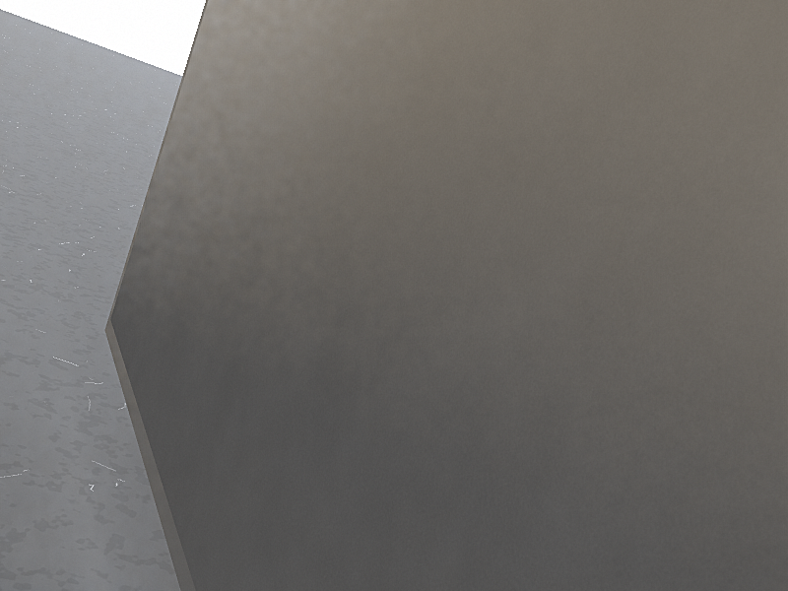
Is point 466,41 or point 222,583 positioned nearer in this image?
point 466,41

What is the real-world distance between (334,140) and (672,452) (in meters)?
0.190

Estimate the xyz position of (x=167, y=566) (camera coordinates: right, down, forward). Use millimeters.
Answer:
(-123, 147, 491)

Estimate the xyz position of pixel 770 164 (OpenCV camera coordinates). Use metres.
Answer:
(0.061, -0.021, 0.146)

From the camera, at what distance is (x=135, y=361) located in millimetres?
486

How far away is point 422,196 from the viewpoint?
246 millimetres

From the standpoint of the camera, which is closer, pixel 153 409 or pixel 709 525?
pixel 709 525

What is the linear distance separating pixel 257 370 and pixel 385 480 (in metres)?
0.108

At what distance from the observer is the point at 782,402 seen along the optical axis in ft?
0.442

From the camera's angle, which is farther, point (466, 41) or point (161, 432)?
point (161, 432)

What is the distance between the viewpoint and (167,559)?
0.497 metres

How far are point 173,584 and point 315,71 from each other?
28.7 centimetres

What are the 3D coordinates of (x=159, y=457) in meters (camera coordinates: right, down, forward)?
(-0.106, 0.073, 0.409)

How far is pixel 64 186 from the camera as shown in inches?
49.12

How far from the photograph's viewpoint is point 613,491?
0.161m

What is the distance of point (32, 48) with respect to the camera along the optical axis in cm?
288.9

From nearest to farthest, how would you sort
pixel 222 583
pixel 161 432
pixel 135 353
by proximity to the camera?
pixel 222 583, pixel 161 432, pixel 135 353

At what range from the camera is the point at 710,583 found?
13.9 centimetres

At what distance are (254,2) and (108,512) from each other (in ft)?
0.969

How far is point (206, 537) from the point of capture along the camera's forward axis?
1.094ft

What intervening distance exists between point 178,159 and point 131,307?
0.091m

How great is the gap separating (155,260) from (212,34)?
0.419 feet

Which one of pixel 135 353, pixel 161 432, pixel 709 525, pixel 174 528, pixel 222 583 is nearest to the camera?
pixel 709 525
